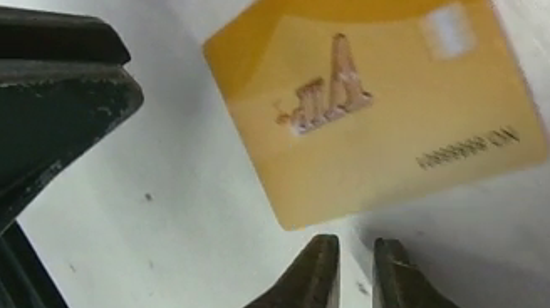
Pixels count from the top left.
(1) Would the gripper still be short of the gold credit card after advancing 0.04 m in the direction it points? Yes or no?
Solution: No
(2) Follow the gripper's pointing line: does it get within 0.05 m of the gold credit card? Yes or no?
Solution: Yes
